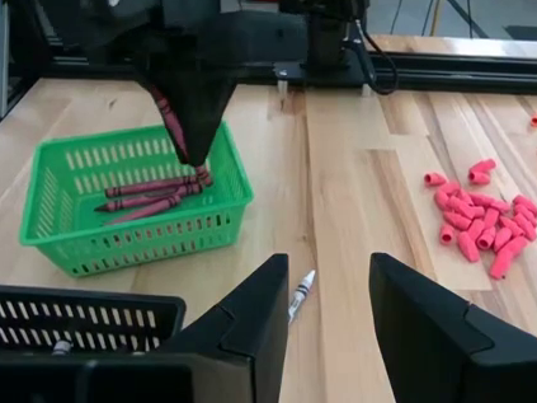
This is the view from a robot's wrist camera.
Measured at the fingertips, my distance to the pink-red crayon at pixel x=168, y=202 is 27.7 cm.
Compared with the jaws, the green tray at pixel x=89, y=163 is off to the left.
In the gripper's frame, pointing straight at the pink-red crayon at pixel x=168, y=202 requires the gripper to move down.
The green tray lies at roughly 34.8 cm from the camera.
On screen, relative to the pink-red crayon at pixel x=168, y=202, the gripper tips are lower.
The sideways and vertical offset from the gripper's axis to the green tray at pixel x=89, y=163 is 18.6 cm left and 4.0 cm down.
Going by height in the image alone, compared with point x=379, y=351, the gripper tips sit higher.
